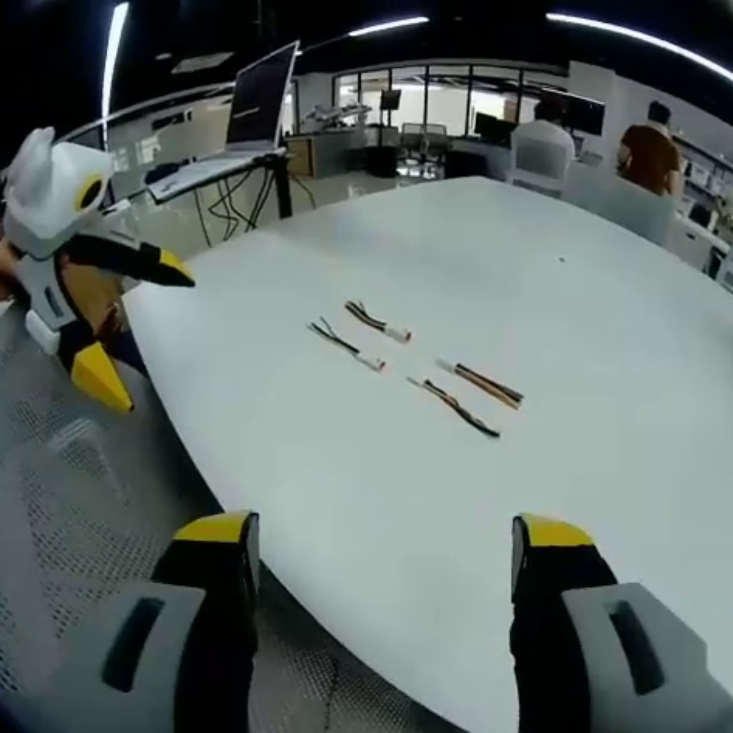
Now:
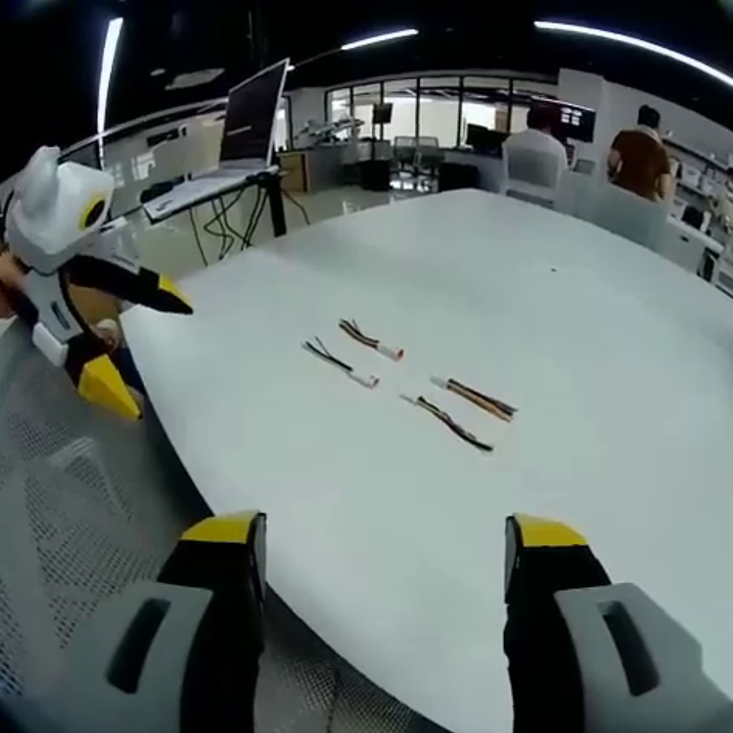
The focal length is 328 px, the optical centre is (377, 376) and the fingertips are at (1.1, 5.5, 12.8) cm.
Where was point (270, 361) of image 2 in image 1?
[273, 342]
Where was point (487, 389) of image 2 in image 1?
[493, 376]
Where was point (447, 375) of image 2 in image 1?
[455, 360]
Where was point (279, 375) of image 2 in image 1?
[282, 356]
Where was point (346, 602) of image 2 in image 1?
[348, 588]
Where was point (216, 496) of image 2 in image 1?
[217, 477]
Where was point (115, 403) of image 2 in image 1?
[107, 394]
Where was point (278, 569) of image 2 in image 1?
[280, 553]
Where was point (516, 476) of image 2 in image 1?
[522, 464]
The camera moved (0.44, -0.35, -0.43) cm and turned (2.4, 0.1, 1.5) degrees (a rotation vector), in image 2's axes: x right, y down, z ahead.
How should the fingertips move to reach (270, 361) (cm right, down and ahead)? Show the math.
Same point in image 1: (273, 342)
Lens distortion: small
Corrected for the turn = (273, 342) rotated by (-2.4, -0.1, -1.5) degrees = (272, 359)
Shift in x = 272 − 270 = 2 px, too small to triangulate
Depth ≈ 32.8 cm
Right of the camera ≈ -11.1 cm
Down from the camera ≈ -1.6 cm
Offset = (right, down, depth) − fingertips = (-11.1, -1.6, 32.8) − (1.1, 5.5, 12.8) = (-12.2, -7.1, 20.0) cm
If I closed now, would that point be between the fingertips? no
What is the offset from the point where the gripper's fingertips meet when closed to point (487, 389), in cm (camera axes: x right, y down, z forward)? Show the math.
Same point in image 1: (493, 376)
Lens distortion: small
Corrected for the turn = (493, 376) rotated by (-2.4, -0.1, -1.5) degrees = (493, 387)
Shift in x = 493 − 487 = 6 px, too small to triangulate
Depth ≈ 29.4 cm
Right of the camera ≈ 10.3 cm
Down from the camera ≈ 1.2 cm
Offset = (right, down, depth) − fingertips = (10.3, 1.2, 29.4) − (1.1, 5.5, 12.8) = (9.2, -4.3, 16.6) cm
If I closed now, would that point be between the fingertips? no
